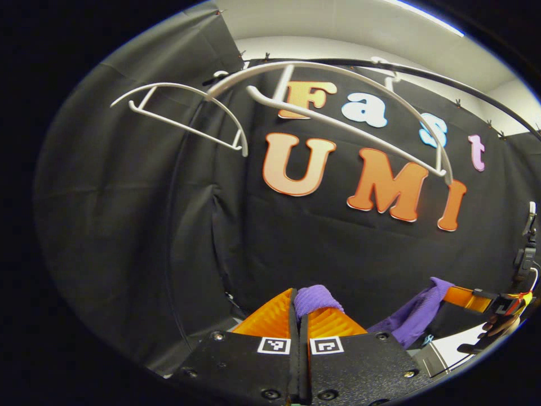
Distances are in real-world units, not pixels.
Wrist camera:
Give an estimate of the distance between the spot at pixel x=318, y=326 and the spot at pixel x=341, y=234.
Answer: roughly 69.9 centimetres
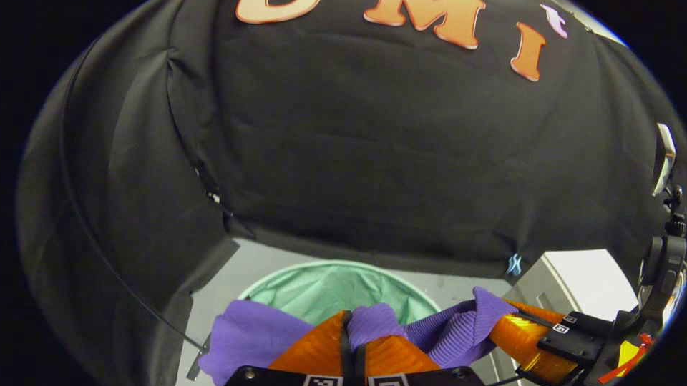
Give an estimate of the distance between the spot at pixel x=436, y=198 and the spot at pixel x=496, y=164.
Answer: roughly 26.0 centimetres
